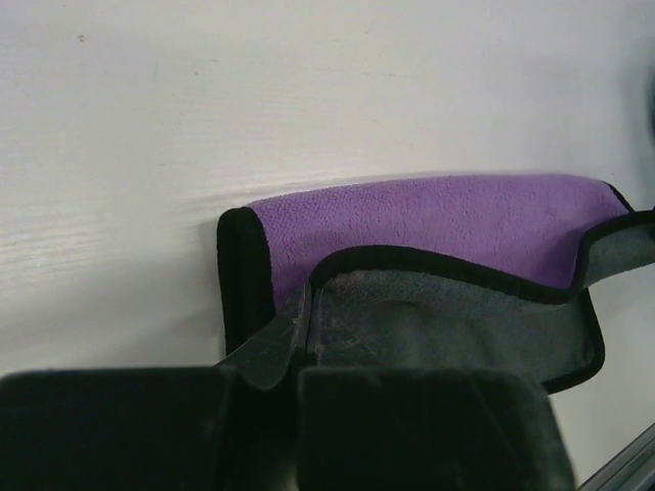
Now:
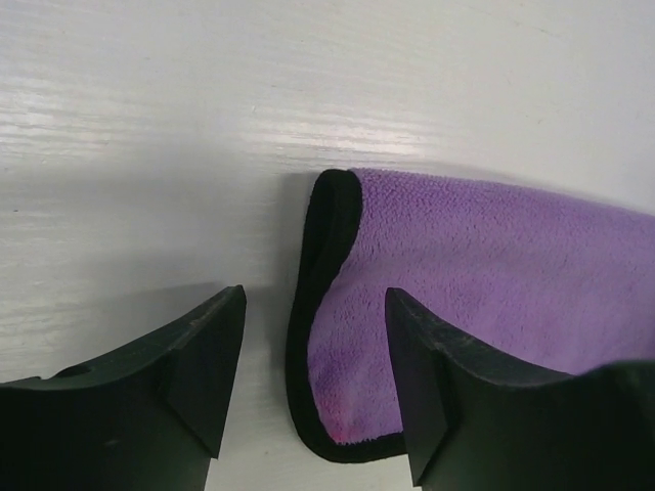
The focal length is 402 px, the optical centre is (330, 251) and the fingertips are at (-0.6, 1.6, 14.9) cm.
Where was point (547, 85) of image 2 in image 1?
[408, 115]
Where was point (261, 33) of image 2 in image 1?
[141, 125]
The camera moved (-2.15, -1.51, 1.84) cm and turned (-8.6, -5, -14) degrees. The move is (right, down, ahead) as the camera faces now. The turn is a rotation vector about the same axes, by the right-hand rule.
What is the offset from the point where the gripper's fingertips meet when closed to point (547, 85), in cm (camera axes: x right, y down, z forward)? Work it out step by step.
Same point in image 1: (408, 115)
Lens distortion: small
With the camera's turn undone = (408, 115) rotated by (8.6, 5, 14) degrees = (492, 70)
Shift in x = 492 - 547 = -55 px
Pixels from centre = 492 - 330 = 162 px
Depth = (focal length × move right - pixels from centre × move ahead) / shift = (402 × (-2.15) - 162 × 1.84) / (-55) = (-864.3 - 298.08) / (-55) = -1162.38 / (-55) = 21.1 cm
Right of the camera = (x - centre x) × depth / focal length = (547 - 330) × 21.1 / 402 = 11.4 cm
Down from the camera = (y - centre y) × depth / focal length = (85 - 251) × 21.1 / 402 = -8.7 cm
Offset = (right, down, depth) - fingertips = (11.4, -8.7, 21.1) - (-0.6, 1.6, 14.9) = (12.0, -10.3, 6.2) cm
Would closing now pinch that exact spot? no
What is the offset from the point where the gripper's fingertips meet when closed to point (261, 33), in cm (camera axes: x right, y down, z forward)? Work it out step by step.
Same point in image 1: (141, 125)
Lens distortion: small
With the camera's turn undone = (141, 125) rotated by (8.6, 5, 14) degrees = (215, 21)
Shift in x = 215 - 261 = -46 px
Pixels from centre = 215 - 330 = -115 px
Depth = (focal length × move right - pixels from centre × move ahead) / shift = (402 × (-2.15) - (-115) × 1.84) / (-46) = (-864.3 - (-211.6)) / (-46) = -652.7 / (-46) = 14.2 cm
Right of the camera = (x - centre x) × depth / focal length = (261 - 330) × 14.2 / 402 = -2.4 cm
Down from the camera = (y - centre y) × depth / focal length = (33 - 251) × 14.2 / 402 = -7.7 cm
Offset = (right, down, depth) - fingertips = (-2.4, -7.7, 14.2) - (-0.6, 1.6, 14.9) = (-1.8, -9.3, -0.7) cm
Would closing now pinch that exact spot? no
